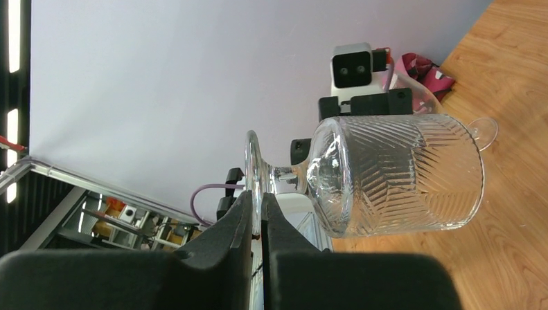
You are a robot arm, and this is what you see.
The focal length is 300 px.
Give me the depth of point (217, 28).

Around 72.6 cm

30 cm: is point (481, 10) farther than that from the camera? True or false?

True

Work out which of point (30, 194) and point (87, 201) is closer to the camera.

Point (30, 194)

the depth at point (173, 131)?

Around 88.8 cm

